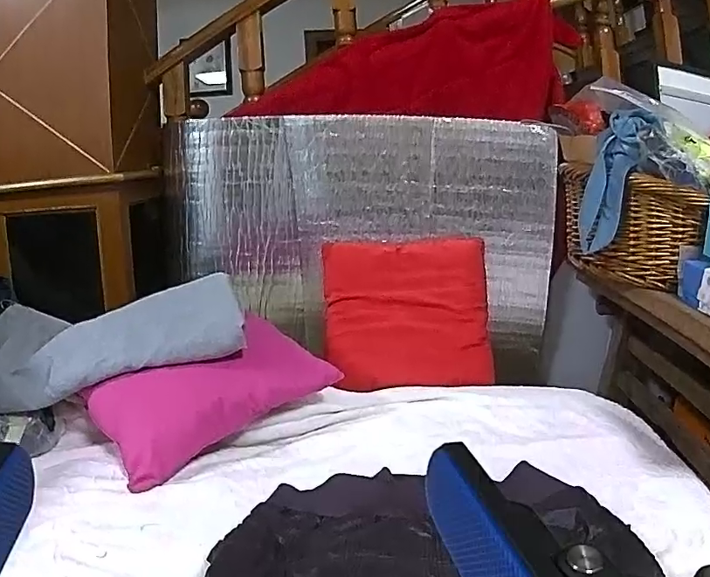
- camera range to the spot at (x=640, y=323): 136 cm
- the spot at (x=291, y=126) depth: 128 cm
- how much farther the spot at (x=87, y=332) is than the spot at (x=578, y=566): 78 cm
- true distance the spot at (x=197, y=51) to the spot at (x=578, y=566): 147 cm
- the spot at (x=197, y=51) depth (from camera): 130 cm
